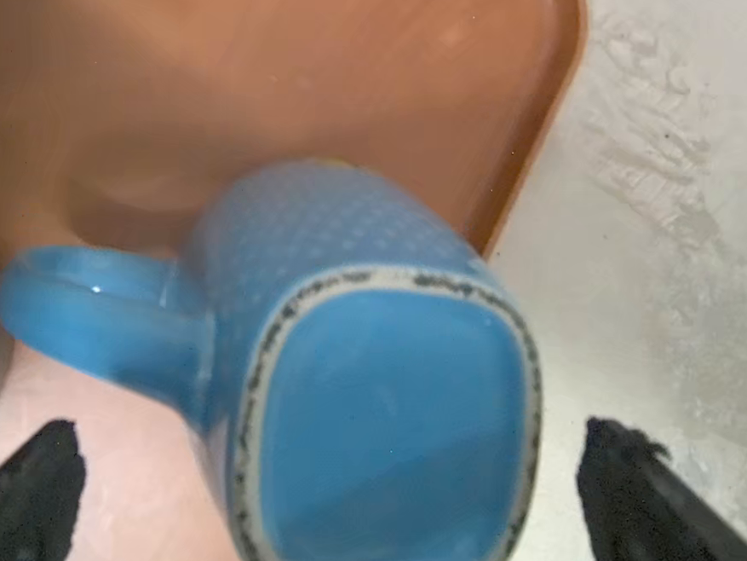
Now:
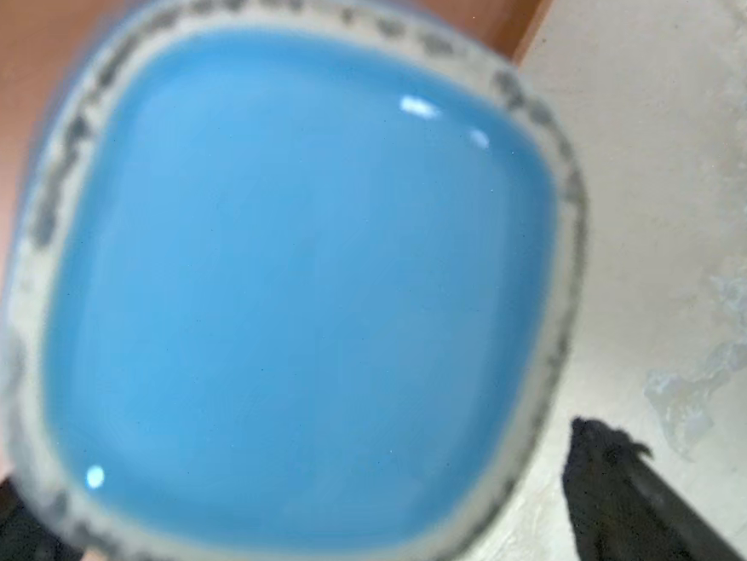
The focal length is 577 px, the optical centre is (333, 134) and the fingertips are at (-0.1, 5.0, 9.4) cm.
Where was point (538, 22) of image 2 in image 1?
[492, 250]
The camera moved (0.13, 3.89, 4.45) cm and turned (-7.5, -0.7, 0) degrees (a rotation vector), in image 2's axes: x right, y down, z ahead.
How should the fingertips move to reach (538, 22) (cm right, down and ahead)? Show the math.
Same point in image 1: (492, 250)
Lens distortion: small, but non-square pixels can throw off triangulation
Depth ~ 15.2 cm
Right of the camera ~ 5.4 cm
Down from the camera ~ -2.8 cm
From the fingertips = (right, down, depth) - fingertips = (5.4, -2.8, 15.2) - (-0.1, 5.0, 9.4) = (5.5, -7.8, 5.8) cm
Would the fingertips close on that exact spot? no
